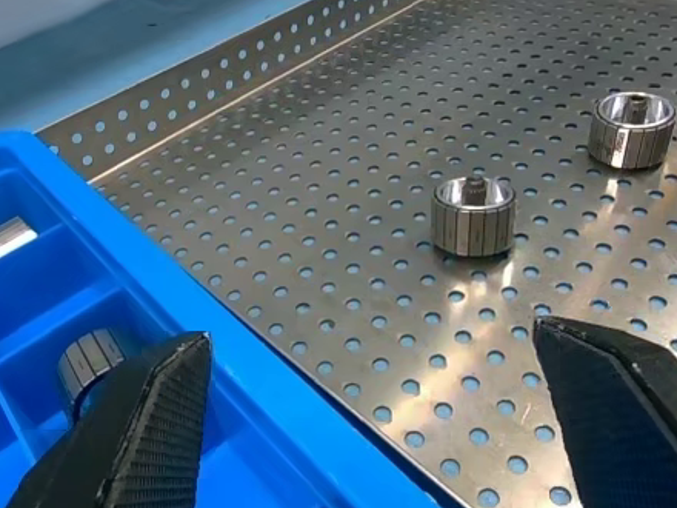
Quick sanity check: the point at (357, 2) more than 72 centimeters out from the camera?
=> no
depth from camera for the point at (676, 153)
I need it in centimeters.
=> About 31.2 centimeters.
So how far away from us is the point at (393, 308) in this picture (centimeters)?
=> It's 25.9 centimeters away.
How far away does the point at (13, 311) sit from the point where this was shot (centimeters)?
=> 24.2 centimeters from the camera.
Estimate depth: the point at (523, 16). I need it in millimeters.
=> It's roughly 451 millimeters from the lens.
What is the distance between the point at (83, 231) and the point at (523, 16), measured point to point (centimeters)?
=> They're about 36.6 centimeters apart.
